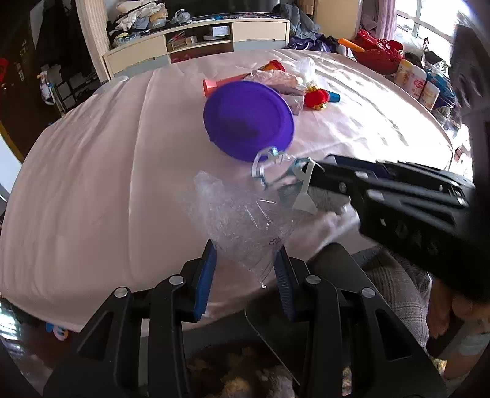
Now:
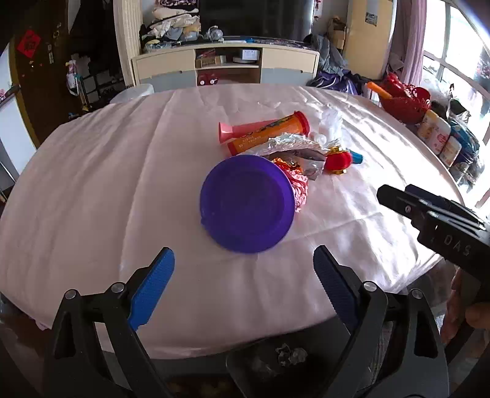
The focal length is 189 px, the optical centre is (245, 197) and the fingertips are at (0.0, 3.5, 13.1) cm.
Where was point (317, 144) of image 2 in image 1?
[293, 79]
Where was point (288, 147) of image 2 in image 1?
[269, 83]
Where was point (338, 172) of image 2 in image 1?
[318, 107]
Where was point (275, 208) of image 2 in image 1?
[273, 118]
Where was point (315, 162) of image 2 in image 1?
[295, 97]
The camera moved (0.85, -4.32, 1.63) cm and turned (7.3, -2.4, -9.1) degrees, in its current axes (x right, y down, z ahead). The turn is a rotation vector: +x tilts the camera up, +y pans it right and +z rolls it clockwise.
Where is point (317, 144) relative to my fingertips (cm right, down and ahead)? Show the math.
Same point in image 1: (293, 79)
Lens distortion: too large to triangulate
Estimated depth ≈ 17.2 cm
Right of the camera ≈ 7.1 cm
Down from the camera ≈ -5.2 cm
Offset = (right, down, depth) - fingertips = (7.1, -5.2, 17.2) - (0.0, 3.5, 13.1) = (7.1, -8.7, 4.1) cm
Would closing now pinch that exact spot? no
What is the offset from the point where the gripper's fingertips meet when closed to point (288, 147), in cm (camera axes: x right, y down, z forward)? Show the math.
Same point in image 1: (269, 83)
Lens distortion: too large to triangulate
Estimated depth ≈ 16.6 cm
Right of the camera ≈ 3.9 cm
Down from the camera ≈ -4.5 cm
Offset = (right, down, depth) - fingertips = (3.9, -4.5, 16.6) - (0.0, 3.5, 13.1) = (3.9, -8.0, 3.5) cm
Would closing now pinch that exact spot? no
